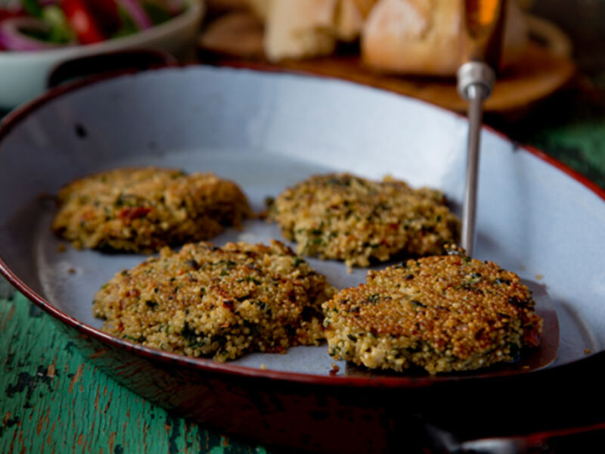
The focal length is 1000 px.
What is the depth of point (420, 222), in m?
0.44
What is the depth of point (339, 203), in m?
0.45
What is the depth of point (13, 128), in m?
0.50
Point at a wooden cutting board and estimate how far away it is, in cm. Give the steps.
Pixel: (349, 66)
Edge pixels: (198, 41), (564, 84)
Apparent size = √((564 − 198)² + (84 − 41)²) = 369 px
Real size ≈ 22.2 cm
Depth = focal length × real size ÷ apparent size = 1000 × 22.2 ÷ 369 = 60.2 cm
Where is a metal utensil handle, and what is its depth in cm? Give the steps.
Pixel: (476, 96)
Edge pixels: (468, 255), (477, 61)
Apparent size = √((477 − 468)² + (255 − 61)²) = 194 px
Real size ≈ 9.0 cm
Depth = focal length × real size ÷ apparent size = 1000 × 9.0 ÷ 194 = 46.4 cm
